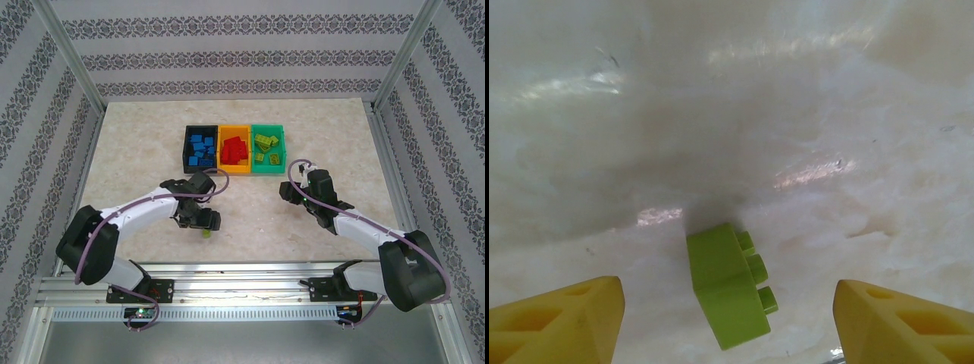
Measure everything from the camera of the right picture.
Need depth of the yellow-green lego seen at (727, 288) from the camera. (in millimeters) I'd say 96 mm.
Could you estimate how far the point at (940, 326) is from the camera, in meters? I'd say 0.07 m.
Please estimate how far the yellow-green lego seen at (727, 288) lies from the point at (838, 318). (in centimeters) Looks like 4 cm.
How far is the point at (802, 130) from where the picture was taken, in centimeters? About 11 cm from the camera.
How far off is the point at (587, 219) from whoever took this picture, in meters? The depth is 0.11 m.
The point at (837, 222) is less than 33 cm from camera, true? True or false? true
